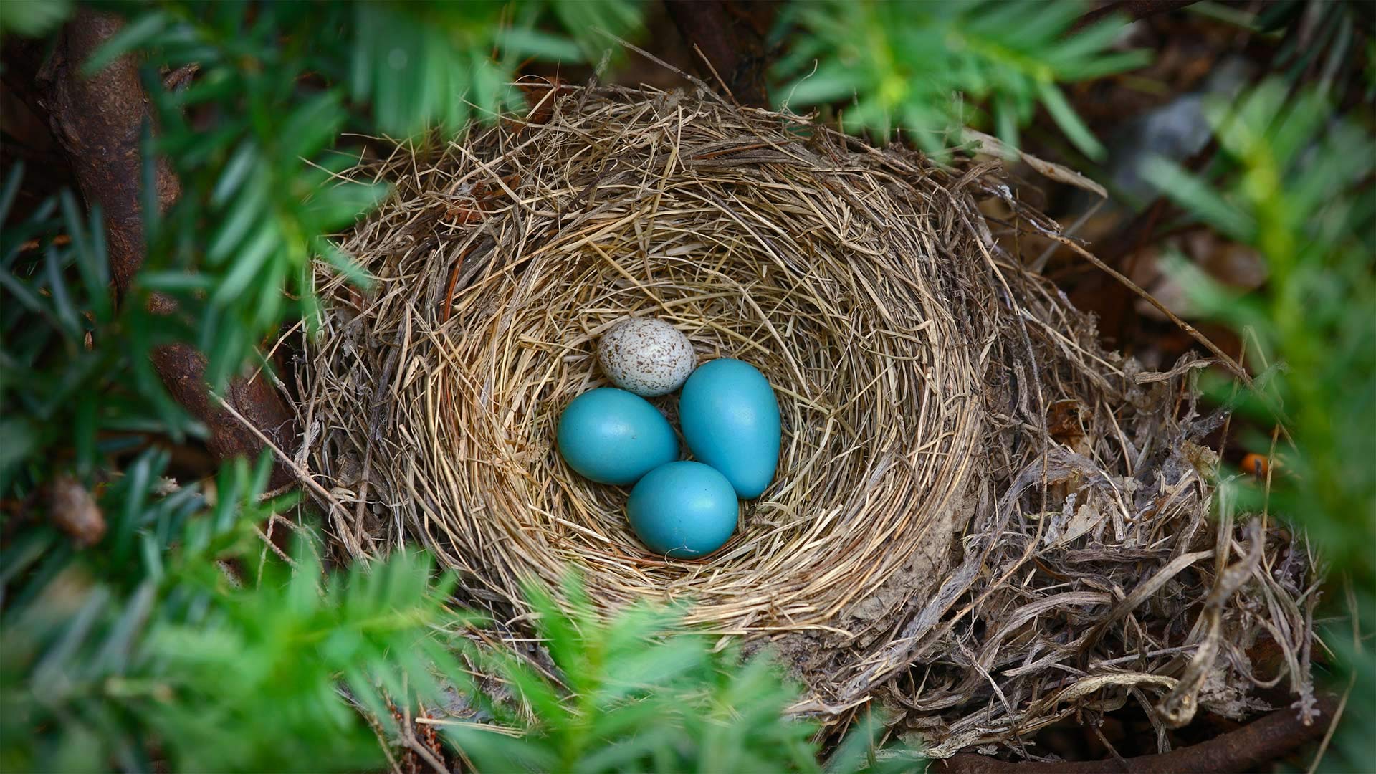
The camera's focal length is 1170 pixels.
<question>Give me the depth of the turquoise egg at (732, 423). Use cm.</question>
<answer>23.2 centimeters</answer>
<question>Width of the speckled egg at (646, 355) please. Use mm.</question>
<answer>16 millimeters</answer>
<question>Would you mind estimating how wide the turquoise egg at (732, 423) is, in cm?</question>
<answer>2.0 centimeters</answer>
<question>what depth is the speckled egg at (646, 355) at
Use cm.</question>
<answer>23.6 centimeters</answer>
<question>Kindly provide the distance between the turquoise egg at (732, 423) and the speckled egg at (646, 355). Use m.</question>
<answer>0.022 meters</answer>
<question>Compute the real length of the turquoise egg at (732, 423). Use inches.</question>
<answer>1.1 inches</answer>
